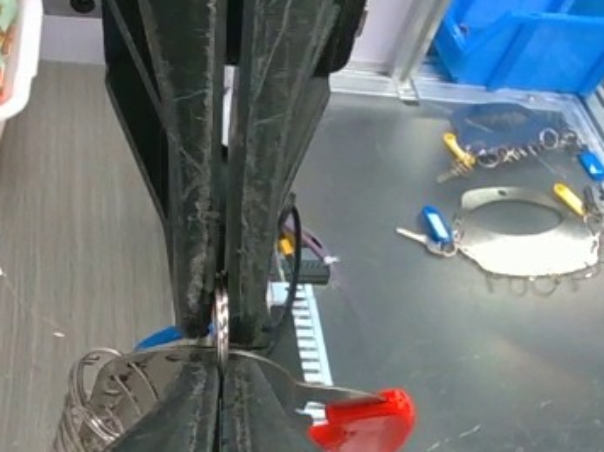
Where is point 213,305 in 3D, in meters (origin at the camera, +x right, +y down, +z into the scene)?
(-0.016, 0.015, 0.133)

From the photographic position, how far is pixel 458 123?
90.0cm

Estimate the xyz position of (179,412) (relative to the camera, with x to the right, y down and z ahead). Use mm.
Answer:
(-18, 27, 104)

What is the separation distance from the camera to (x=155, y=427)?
0.320 ft

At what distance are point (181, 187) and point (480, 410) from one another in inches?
22.06

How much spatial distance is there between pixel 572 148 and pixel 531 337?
30.9 centimetres

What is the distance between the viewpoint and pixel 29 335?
570 millimetres

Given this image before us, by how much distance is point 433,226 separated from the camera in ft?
2.50

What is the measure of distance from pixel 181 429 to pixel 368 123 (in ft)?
2.57

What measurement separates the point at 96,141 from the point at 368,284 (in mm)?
306

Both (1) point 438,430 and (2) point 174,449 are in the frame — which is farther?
(1) point 438,430

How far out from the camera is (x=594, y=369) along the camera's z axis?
70.0cm

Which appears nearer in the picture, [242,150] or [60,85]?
[242,150]

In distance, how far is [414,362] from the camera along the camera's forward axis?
0.65 meters

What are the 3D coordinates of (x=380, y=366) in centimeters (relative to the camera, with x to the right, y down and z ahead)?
(6.6, 12.2, 63.9)

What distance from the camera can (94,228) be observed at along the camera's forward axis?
0.66 metres

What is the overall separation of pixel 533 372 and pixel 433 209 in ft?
0.65

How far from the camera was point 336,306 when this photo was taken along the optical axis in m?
0.67

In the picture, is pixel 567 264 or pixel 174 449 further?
pixel 567 264

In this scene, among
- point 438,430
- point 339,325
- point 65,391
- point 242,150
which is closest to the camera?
point 242,150

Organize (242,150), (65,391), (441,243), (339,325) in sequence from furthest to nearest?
(441,243)
(339,325)
(65,391)
(242,150)

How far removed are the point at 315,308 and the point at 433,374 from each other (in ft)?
0.38

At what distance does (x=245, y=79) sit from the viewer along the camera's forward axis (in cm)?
12.7
